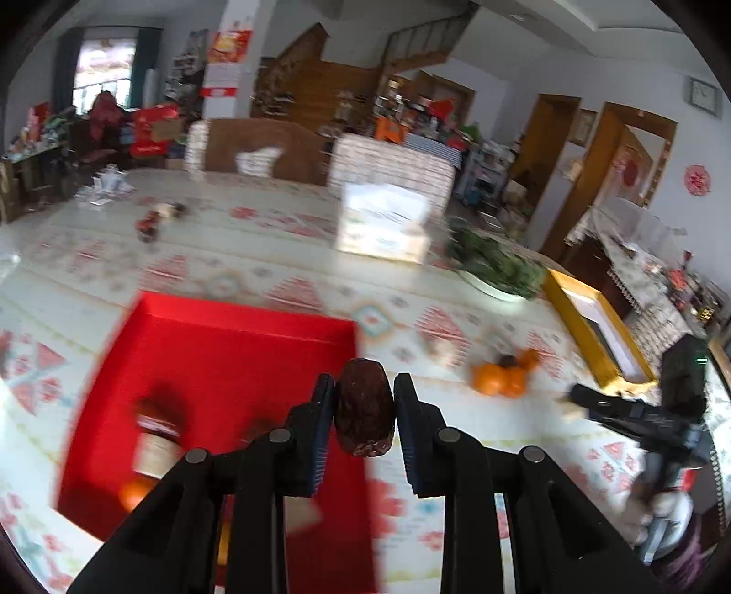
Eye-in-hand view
[request] How far back from the lens is the point at (366,297) in inches? Return JSON.
[reply] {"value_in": 14.1}
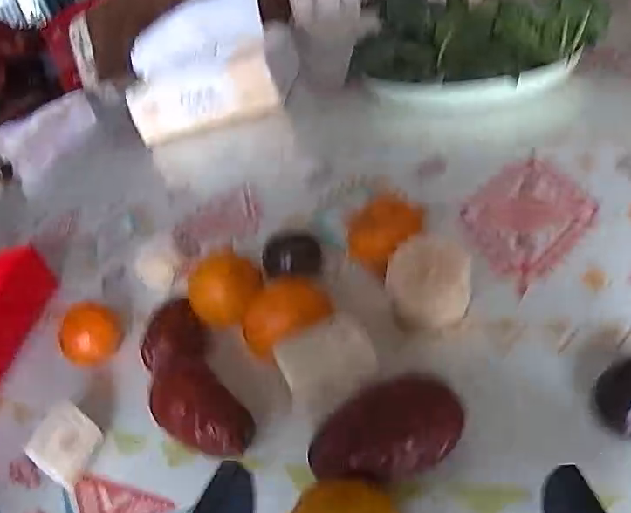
[request] How far back from the lens is the point at (560,291) in inches? Return JSON.
[reply] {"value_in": 7.9}
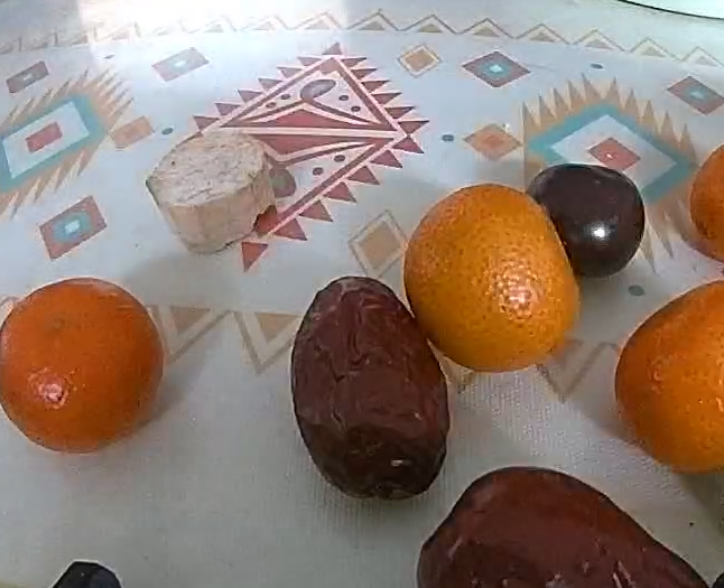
[request] How far back from the lens is the point at (363,78) in inches? Return JSON.
[reply] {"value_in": 8.7}
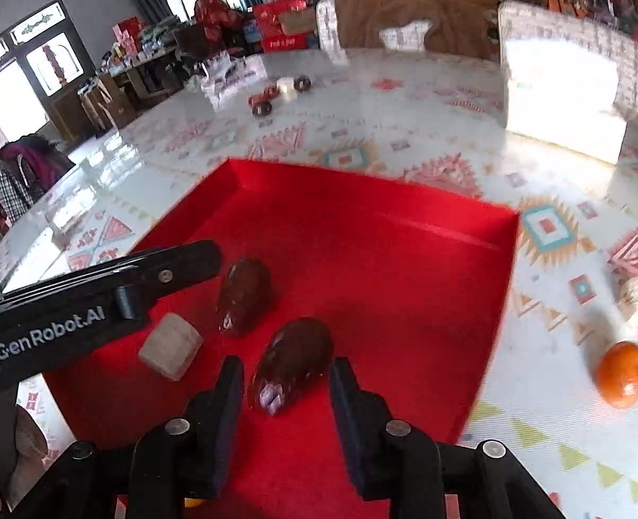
[request] How far back from the lens is the point at (212,471) in inches? Return JSON.
[reply] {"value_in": 2.4}
